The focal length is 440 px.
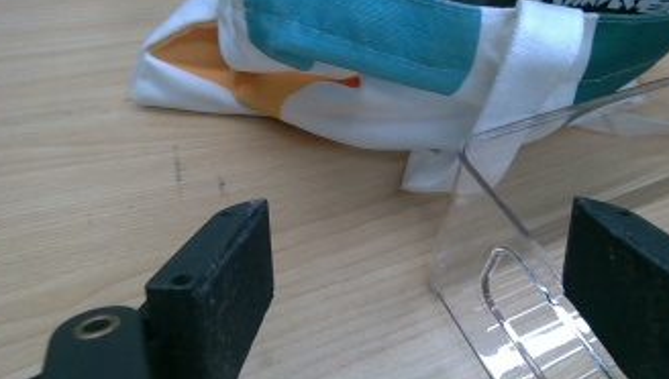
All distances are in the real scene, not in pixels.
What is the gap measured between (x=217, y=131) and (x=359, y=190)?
3.76 inches

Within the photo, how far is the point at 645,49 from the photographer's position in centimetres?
17.1

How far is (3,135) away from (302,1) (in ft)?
0.672

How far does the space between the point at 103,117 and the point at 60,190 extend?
60 mm

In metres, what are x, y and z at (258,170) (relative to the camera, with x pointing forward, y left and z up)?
(0.250, 0.041, 0.010)

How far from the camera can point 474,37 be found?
0.505 feet

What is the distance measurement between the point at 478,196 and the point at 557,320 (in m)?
0.090

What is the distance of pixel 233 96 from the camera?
0.877 ft

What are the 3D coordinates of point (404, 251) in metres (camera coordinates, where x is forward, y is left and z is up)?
(0.213, -0.035, -0.030)

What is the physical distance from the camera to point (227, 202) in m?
0.233

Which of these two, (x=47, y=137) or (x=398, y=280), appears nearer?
(x=398, y=280)

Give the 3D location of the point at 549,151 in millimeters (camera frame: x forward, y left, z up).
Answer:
(263, -133, 23)

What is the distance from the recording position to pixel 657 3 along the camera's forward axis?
209 mm

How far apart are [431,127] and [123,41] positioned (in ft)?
0.837

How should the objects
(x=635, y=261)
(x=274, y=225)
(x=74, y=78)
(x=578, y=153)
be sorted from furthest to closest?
(x=74, y=78)
(x=578, y=153)
(x=274, y=225)
(x=635, y=261)

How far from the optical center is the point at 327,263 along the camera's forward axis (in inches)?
8.19

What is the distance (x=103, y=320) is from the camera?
2.71 inches

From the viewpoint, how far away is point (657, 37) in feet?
0.553

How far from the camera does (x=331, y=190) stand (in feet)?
0.787

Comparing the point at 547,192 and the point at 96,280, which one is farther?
the point at 547,192

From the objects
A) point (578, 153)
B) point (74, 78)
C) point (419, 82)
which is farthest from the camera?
point (74, 78)

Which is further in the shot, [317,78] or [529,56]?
[317,78]

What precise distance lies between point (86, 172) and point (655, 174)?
1.068 ft
